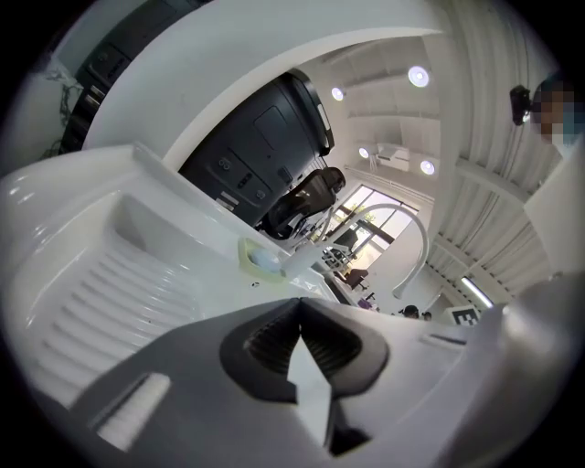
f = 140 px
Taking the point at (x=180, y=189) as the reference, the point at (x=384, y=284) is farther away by 3.60 metres.
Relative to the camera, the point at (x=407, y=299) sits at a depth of 3.23 metres.
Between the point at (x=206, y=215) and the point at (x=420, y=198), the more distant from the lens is the point at (x=420, y=198).
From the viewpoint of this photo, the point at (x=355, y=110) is 3.92 metres away.
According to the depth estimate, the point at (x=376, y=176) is 4.94 metres from the camera.
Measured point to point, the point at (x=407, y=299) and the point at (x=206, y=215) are 5.06 metres apart.
